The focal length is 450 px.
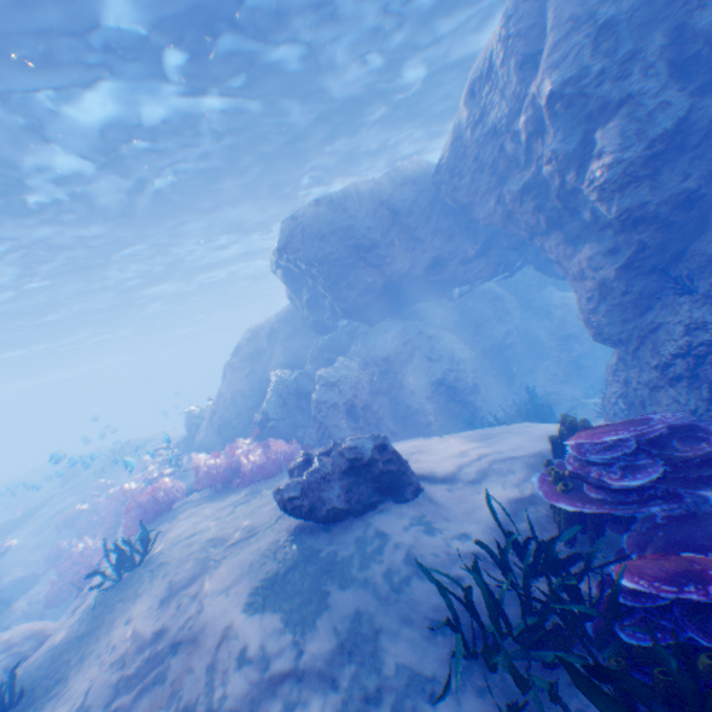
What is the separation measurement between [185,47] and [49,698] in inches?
537

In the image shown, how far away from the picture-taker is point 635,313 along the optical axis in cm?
897

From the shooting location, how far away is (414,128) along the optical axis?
69.6 feet

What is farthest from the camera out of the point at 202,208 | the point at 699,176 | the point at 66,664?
the point at 202,208

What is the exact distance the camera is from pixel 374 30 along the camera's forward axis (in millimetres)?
13583

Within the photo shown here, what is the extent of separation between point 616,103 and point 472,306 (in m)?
8.94

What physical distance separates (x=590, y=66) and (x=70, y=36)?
10.5 meters

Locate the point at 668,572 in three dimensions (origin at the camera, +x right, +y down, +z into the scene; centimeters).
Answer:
(254, 178, 388)

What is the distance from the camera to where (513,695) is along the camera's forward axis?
162 inches

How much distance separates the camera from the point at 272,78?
13945mm

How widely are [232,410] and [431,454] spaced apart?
30.8 feet

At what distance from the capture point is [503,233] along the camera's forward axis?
13.1 m

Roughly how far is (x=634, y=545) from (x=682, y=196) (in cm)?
580

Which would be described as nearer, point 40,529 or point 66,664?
point 66,664

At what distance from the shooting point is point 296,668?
453 centimetres

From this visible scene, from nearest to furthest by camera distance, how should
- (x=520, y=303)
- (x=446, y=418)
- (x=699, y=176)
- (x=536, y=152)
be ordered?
(x=699, y=176)
(x=536, y=152)
(x=446, y=418)
(x=520, y=303)

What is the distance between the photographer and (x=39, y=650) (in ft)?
25.5

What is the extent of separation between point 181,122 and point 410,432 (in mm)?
12000

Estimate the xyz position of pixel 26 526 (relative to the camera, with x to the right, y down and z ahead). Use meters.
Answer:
(-17.07, 8.83, 21.72)

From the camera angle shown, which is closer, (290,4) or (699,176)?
(699,176)

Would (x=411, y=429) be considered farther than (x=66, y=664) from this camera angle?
Yes

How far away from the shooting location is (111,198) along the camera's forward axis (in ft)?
57.0

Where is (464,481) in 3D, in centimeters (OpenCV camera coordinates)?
(162, 193, 703)
